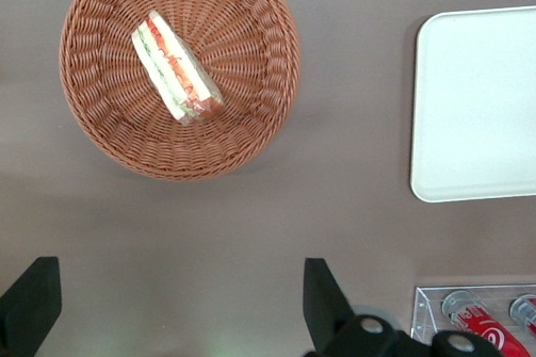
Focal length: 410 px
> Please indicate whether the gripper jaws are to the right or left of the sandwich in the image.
right
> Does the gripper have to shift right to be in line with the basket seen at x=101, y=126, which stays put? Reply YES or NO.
NO
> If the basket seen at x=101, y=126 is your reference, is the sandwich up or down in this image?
up
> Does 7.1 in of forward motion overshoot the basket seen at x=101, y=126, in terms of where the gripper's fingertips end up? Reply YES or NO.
NO
